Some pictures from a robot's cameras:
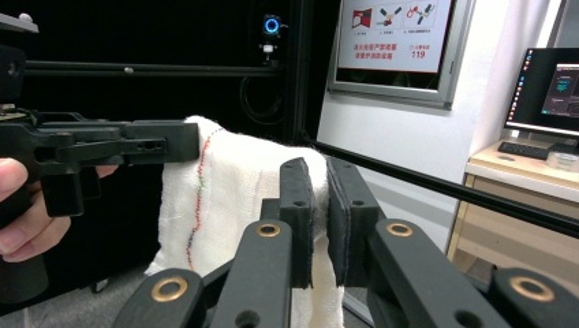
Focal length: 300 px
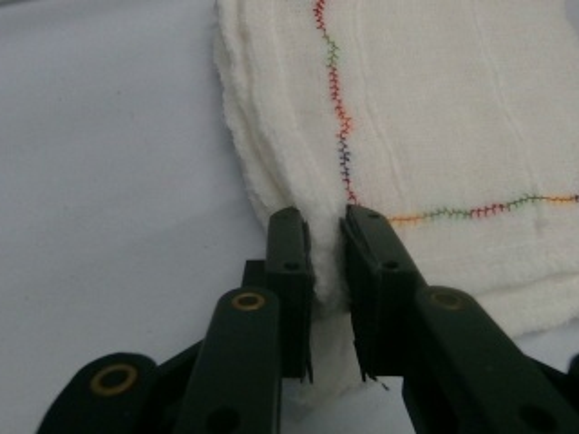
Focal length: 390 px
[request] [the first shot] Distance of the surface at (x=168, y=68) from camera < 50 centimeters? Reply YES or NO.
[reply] NO.
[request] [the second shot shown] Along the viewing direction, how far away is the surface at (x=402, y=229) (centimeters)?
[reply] 10.9
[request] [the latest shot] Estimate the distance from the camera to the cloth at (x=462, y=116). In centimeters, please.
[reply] 13.2
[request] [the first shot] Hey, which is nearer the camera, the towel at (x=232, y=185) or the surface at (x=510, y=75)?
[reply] towel at (x=232, y=185)
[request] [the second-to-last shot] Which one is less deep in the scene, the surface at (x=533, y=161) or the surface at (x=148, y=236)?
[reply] surface at (x=533, y=161)
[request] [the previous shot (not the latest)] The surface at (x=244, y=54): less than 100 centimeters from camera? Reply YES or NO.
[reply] NO.
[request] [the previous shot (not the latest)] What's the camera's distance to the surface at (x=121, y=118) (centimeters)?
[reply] 111.2
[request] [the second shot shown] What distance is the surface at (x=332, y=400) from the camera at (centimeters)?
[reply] 9.2
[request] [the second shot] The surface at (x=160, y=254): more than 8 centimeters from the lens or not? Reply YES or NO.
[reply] YES.
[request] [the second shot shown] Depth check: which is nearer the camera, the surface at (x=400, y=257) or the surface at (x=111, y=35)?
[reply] surface at (x=400, y=257)
